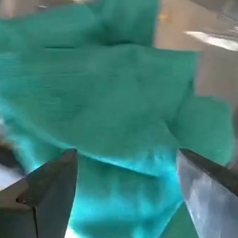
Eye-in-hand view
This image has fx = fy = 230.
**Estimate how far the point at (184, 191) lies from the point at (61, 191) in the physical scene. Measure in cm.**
Best guess: 5 centimetres.

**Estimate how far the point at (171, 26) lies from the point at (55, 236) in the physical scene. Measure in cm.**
Best guess: 19 centimetres.

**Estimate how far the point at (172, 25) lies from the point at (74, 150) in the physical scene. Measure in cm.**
Best guess: 15 centimetres.

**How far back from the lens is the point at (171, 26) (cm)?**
Estimated at 20 centimetres.

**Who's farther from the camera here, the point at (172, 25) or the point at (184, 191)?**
It would be the point at (172, 25).

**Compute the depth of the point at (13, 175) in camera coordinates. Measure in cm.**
Estimated at 21 centimetres.

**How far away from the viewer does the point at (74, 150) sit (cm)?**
I'd estimate 10 centimetres.

